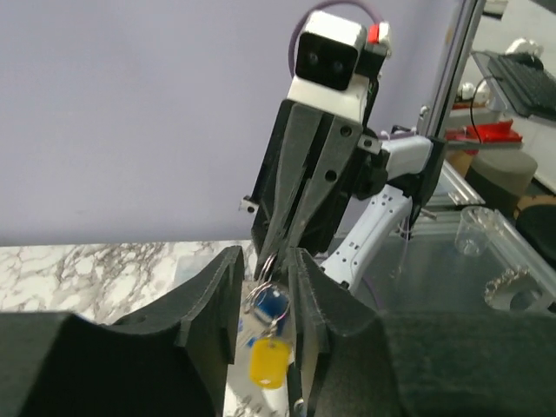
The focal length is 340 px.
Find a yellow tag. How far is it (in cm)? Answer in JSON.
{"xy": [269, 351], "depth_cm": 18.2}
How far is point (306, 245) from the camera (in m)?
0.23
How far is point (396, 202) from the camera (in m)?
0.56
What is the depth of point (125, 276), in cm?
73.3
